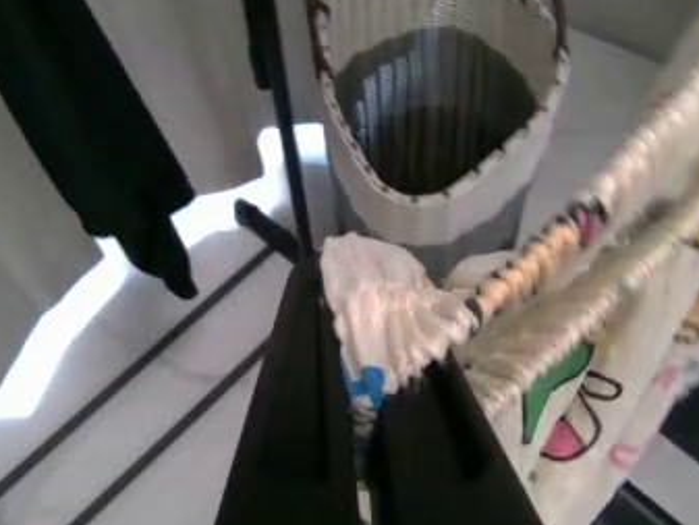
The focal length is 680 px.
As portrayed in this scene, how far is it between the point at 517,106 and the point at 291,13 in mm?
434

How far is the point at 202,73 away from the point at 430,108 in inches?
16.20

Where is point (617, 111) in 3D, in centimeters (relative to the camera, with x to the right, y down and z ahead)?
(54.2, -30.7, 144.2)

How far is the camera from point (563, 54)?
810 mm

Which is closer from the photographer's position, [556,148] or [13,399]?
[13,399]

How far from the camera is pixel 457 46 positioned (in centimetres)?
115.2

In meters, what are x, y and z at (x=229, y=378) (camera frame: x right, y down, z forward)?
(-0.201, 0.195, 1.102)

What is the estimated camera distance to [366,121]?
120.0cm

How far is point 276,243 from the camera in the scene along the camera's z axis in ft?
4.077

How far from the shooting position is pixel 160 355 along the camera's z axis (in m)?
1.124

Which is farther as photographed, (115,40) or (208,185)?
(208,185)

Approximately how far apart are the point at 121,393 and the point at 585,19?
1.278 meters

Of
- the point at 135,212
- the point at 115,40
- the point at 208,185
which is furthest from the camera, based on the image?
the point at 208,185

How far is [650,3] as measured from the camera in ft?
4.825

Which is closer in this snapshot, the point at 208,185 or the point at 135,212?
the point at 135,212

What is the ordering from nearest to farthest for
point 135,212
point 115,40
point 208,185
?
point 135,212 → point 115,40 → point 208,185

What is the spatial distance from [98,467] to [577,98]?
46.46 inches

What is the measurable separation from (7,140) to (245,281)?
1.494 feet

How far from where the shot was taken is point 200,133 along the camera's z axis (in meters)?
1.210

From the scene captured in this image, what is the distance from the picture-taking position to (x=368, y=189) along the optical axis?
32.18 inches

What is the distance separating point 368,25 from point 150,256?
1.828ft

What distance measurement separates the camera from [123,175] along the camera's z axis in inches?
25.59

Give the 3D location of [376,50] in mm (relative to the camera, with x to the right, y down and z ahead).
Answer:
(41, -343, 1121)
